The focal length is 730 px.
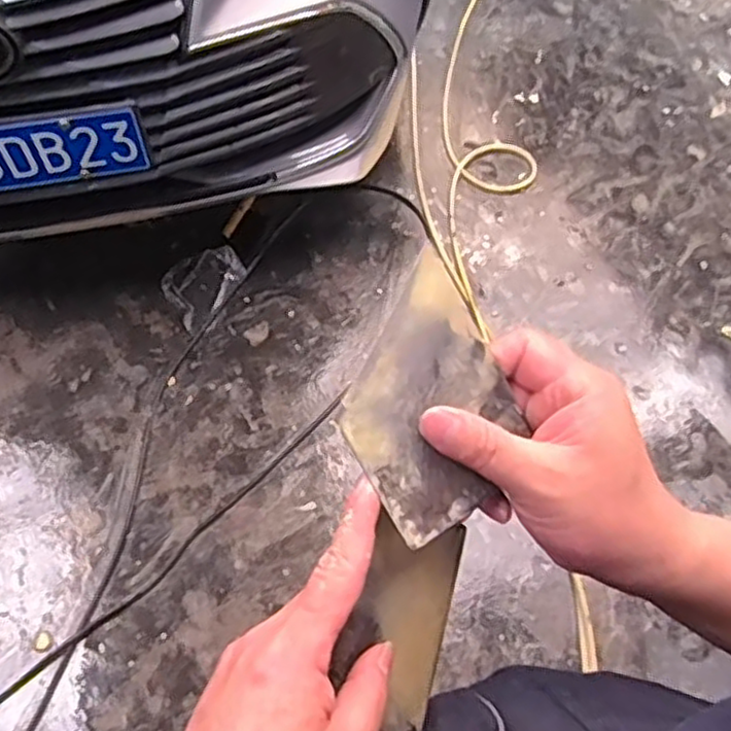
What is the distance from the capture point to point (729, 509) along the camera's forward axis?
1518mm

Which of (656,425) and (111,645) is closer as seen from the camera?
(111,645)

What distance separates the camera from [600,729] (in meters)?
0.294

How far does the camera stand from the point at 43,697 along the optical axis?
128.4 cm

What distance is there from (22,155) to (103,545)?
721mm

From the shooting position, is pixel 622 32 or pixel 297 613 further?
pixel 622 32

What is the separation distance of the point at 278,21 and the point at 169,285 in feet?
2.151

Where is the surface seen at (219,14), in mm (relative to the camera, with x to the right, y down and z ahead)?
(-231, -555, 1158)

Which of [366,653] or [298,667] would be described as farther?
[366,653]

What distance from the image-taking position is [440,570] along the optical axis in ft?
1.139

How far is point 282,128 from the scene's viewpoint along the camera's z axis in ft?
4.659

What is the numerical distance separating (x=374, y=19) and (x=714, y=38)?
4.264ft

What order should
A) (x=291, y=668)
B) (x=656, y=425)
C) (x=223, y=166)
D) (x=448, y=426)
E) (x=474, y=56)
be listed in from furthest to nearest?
(x=474, y=56) → (x=656, y=425) → (x=223, y=166) → (x=448, y=426) → (x=291, y=668)

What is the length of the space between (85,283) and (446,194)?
2.899ft

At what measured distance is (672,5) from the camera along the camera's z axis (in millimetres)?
2154

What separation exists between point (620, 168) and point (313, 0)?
1027mm

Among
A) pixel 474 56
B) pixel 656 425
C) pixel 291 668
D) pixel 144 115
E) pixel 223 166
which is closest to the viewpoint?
pixel 291 668

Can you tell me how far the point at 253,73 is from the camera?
1.270 metres

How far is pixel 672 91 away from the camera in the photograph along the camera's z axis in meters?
2.031

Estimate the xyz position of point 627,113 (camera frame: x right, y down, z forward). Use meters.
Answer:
(0.707, -0.679, 1.973)

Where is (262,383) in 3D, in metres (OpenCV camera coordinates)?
(-0.219, 0.038, 1.550)

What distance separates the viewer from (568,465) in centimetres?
30.0

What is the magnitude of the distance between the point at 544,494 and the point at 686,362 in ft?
4.969
